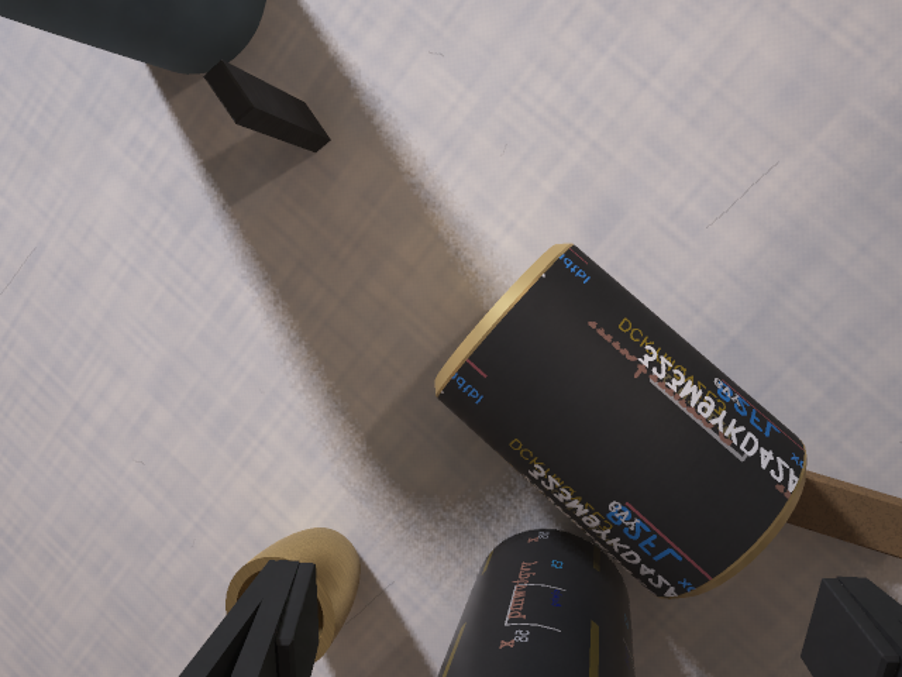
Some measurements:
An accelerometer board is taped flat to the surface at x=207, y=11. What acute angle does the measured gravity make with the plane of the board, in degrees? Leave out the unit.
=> 4
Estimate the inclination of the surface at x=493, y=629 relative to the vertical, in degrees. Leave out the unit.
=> 0
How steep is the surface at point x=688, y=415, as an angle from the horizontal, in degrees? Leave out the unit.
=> 35
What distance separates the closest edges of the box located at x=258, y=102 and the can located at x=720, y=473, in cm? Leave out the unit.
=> 10.6
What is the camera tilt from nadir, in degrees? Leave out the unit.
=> 15
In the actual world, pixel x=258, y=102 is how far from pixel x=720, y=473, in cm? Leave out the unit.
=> 19.5
